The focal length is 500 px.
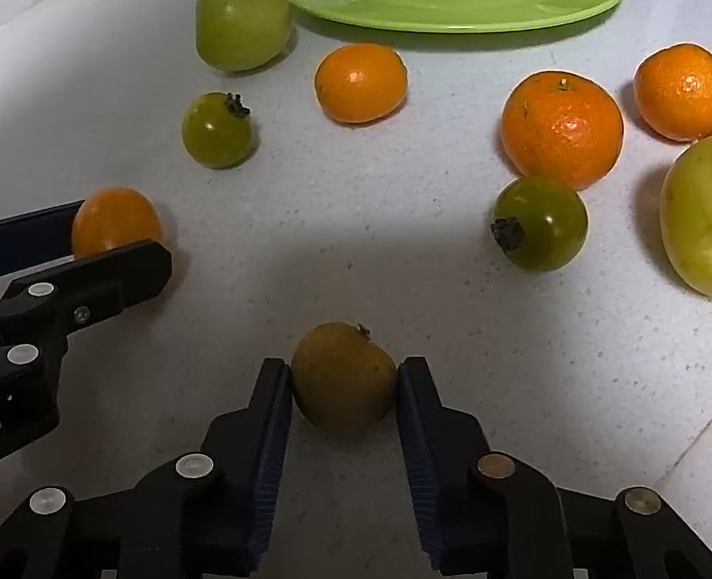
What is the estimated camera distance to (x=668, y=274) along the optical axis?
0.453 ft

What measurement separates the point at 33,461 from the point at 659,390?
0.194 m

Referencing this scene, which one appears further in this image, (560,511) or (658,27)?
(658,27)

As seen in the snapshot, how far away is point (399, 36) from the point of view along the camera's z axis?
0.221 m

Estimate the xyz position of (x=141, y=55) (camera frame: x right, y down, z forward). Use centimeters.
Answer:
(-12.9, -13.7, 25.3)

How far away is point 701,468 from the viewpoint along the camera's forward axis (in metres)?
0.107

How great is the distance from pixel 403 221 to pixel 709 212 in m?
0.097

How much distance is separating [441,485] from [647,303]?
9.8 cm

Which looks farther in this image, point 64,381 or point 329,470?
point 64,381

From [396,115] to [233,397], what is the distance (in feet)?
0.409

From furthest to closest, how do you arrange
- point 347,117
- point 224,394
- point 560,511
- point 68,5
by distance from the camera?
point 68,5
point 347,117
point 224,394
point 560,511

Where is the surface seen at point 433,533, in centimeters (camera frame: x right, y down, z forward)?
(1.3, 4.1, 7.5)

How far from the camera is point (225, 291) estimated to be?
0.519 ft

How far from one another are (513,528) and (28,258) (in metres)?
0.163

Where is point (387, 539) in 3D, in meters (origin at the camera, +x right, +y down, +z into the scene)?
(0.008, 0.063, 0.114)

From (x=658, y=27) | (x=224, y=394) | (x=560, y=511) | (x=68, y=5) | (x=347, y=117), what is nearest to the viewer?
(x=560, y=511)

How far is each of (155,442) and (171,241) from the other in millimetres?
74

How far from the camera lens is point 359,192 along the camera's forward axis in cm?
17.2

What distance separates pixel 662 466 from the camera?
11.0 cm

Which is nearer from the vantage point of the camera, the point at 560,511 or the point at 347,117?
the point at 560,511

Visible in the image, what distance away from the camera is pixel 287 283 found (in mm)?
157

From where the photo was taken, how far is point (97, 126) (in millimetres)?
220

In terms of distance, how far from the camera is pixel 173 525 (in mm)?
65
